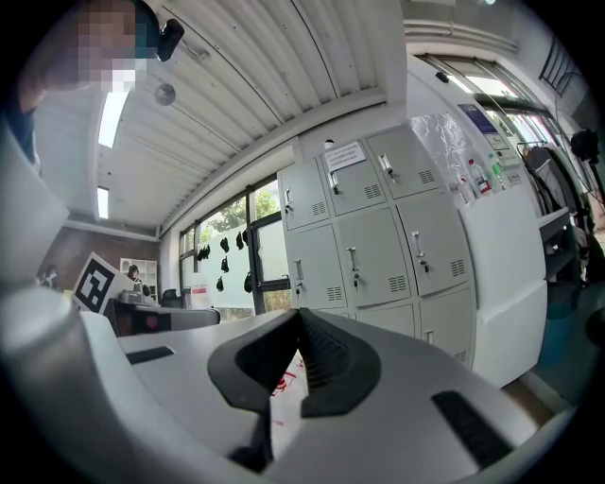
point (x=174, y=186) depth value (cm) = 201.7
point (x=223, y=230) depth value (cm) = 233.7
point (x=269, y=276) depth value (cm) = 177.3
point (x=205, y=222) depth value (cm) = 266.3
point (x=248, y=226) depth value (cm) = 200.2
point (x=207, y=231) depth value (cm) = 259.0
